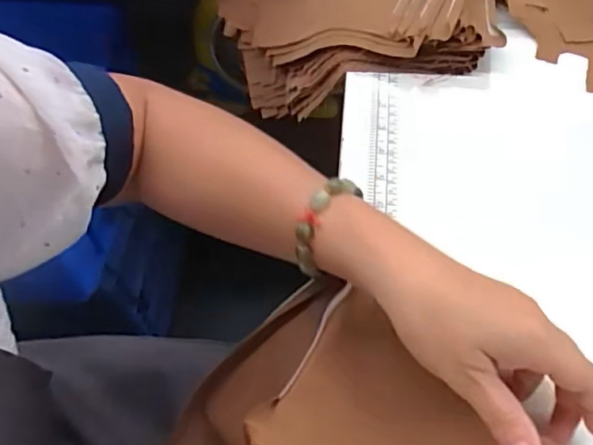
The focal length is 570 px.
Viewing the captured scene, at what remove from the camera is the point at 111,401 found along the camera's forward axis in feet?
1.641

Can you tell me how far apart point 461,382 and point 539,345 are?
1.80 inches

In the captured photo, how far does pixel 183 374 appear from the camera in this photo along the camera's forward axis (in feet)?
1.605

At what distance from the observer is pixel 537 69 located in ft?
1.616

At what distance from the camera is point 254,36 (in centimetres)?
59.9

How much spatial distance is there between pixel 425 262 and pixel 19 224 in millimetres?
225

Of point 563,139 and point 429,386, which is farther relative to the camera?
point 563,139

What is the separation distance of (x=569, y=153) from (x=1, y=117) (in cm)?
43.8

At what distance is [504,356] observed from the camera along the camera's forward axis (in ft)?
0.983

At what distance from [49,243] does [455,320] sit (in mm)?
224

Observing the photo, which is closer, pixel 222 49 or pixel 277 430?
pixel 277 430

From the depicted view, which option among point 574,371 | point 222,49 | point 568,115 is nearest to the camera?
point 574,371

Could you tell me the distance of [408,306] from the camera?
0.305 metres

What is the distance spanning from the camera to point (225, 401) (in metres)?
0.444

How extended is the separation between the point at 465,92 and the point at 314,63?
148mm

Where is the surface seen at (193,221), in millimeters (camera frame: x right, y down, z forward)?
(-67, -4, 408)

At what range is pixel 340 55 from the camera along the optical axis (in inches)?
19.78

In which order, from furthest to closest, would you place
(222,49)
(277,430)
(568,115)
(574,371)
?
(222,49) → (568,115) → (277,430) → (574,371)

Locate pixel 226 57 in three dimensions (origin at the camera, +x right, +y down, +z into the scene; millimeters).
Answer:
(-106, -263, 899)

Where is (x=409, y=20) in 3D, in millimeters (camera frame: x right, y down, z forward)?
(103, -183, 489)

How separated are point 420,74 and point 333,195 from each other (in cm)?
21.0

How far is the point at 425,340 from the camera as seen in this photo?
1.006 ft

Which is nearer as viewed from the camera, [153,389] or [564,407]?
[564,407]
